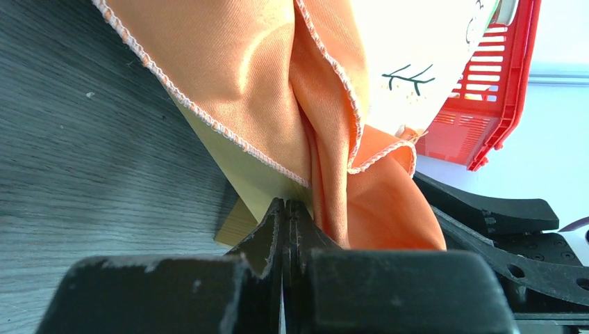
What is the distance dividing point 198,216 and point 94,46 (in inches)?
4.76

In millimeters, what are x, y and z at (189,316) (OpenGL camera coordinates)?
(-11, -15, -30)

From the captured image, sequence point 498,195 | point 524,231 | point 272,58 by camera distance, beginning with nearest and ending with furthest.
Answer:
point 272,58 < point 524,231 < point 498,195

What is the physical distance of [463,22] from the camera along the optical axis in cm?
14.0

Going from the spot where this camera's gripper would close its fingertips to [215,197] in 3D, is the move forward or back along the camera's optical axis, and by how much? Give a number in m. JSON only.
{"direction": "forward", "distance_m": 0.075}

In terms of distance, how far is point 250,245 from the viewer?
0.09m

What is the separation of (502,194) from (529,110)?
0.24 meters

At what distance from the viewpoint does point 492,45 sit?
18.09 inches

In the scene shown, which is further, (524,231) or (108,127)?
(524,231)

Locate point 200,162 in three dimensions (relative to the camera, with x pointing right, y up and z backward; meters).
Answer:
(-0.064, 0.004, -0.204)

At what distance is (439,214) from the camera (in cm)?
18.1

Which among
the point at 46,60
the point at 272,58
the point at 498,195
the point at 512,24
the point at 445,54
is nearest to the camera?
the point at 272,58

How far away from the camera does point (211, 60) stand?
78 mm

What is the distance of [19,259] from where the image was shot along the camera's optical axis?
0.393 feet

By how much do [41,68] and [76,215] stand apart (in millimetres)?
64

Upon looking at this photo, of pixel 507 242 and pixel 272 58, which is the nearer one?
pixel 272 58

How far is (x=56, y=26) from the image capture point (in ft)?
0.39

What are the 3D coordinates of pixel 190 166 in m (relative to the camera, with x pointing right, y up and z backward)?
(-0.068, 0.001, -0.197)

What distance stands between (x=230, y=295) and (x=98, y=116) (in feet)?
0.46

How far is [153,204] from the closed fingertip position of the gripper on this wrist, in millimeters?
83

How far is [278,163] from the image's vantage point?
11.4 cm

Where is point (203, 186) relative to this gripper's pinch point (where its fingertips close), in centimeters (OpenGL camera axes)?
(-6.1, 0.5, -6.1)

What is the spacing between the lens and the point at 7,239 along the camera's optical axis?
4.55 inches

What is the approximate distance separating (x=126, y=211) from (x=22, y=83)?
0.07m

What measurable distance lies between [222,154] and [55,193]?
0.238 ft

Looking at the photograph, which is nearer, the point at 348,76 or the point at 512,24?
the point at 348,76

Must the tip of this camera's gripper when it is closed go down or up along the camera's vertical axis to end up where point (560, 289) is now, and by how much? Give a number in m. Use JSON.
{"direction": "down", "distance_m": 0.043}
